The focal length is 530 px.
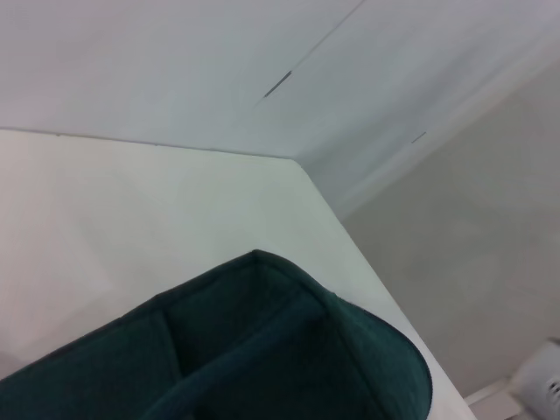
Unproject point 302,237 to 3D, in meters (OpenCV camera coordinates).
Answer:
(0.040, 0.036, 0.753)

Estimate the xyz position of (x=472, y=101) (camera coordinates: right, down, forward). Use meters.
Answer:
(0.451, -0.253, 1.226)

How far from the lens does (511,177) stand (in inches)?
56.89

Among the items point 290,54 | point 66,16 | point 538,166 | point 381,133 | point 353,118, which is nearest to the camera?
point 66,16

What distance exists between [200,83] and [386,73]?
338mm

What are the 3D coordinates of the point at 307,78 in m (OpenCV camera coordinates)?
(0.040, -0.161, 0.638)

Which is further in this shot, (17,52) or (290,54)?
(290,54)

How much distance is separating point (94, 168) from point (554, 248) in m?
1.320

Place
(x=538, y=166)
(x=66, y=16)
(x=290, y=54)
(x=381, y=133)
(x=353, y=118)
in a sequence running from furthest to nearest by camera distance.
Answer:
(x=538, y=166), (x=381, y=133), (x=353, y=118), (x=290, y=54), (x=66, y=16)

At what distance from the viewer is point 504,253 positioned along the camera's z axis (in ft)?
4.886

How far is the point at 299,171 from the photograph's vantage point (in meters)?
0.896

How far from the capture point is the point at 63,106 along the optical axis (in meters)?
0.446

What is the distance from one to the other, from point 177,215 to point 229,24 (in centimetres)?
19.6

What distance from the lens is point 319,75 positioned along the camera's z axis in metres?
0.651

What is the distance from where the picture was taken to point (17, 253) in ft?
1.221

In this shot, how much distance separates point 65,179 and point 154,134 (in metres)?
0.138

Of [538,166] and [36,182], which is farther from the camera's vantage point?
[538,166]

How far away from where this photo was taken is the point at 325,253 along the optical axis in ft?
2.564

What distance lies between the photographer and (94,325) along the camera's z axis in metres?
0.385

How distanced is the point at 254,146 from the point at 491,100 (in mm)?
831

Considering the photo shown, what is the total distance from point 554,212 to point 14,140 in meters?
1.368

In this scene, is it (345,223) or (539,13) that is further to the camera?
(345,223)

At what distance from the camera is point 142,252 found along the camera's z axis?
47.3cm
